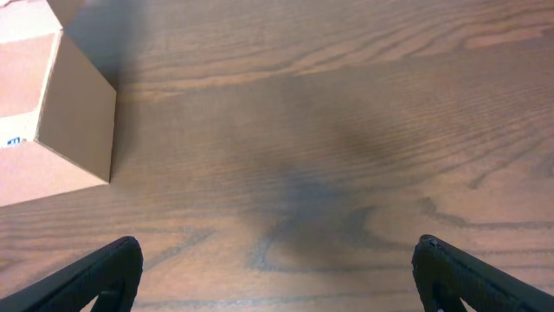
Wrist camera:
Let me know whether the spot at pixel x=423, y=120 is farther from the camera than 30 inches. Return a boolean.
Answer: False
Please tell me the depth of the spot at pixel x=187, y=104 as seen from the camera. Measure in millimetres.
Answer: 349 millimetres
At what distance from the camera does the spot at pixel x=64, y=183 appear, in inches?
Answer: 11.3 inches
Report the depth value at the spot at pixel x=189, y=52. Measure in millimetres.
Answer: 391 millimetres
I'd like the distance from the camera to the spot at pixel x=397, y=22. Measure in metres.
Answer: 0.384 metres
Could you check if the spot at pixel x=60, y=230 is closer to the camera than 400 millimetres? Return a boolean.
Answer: True
